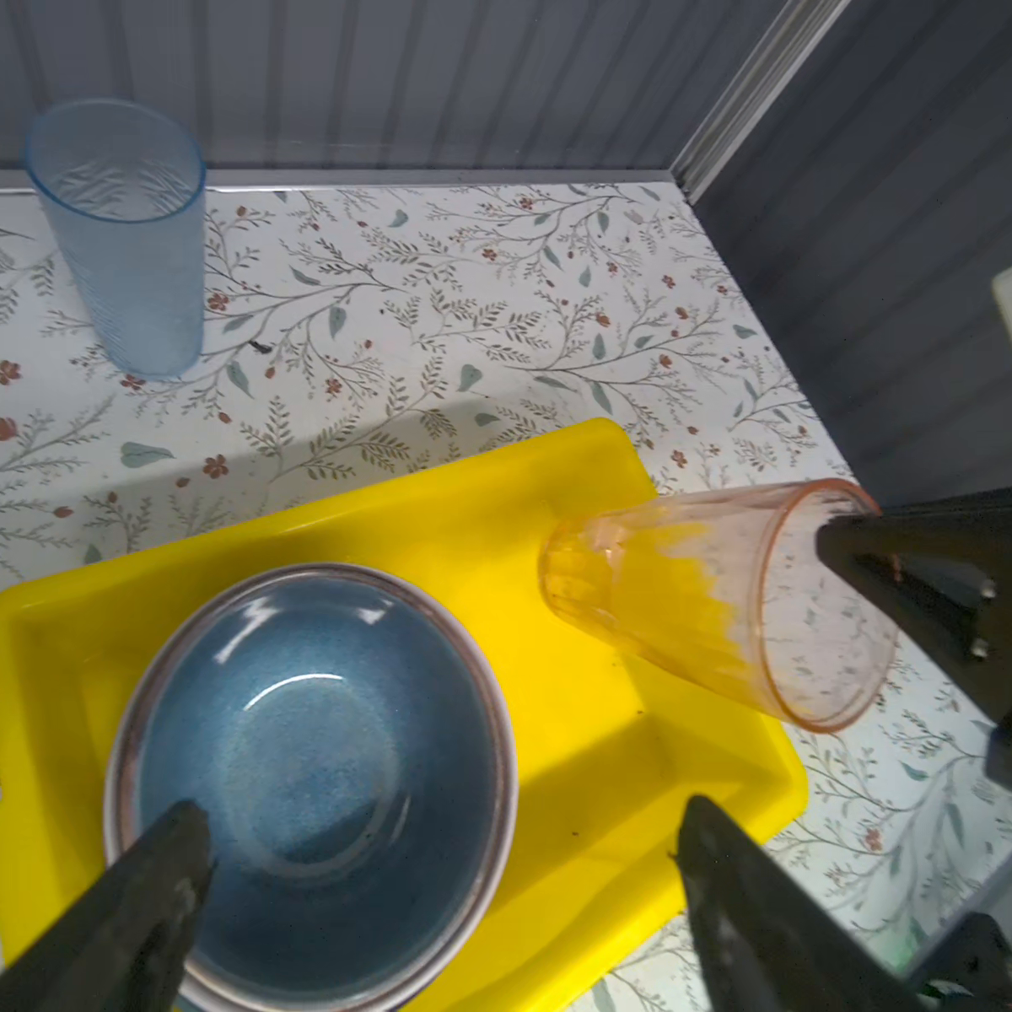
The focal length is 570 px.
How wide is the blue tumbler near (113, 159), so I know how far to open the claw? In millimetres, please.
80 mm
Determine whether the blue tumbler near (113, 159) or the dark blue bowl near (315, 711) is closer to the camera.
the dark blue bowl
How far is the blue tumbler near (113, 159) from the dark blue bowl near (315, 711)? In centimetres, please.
30.8 cm
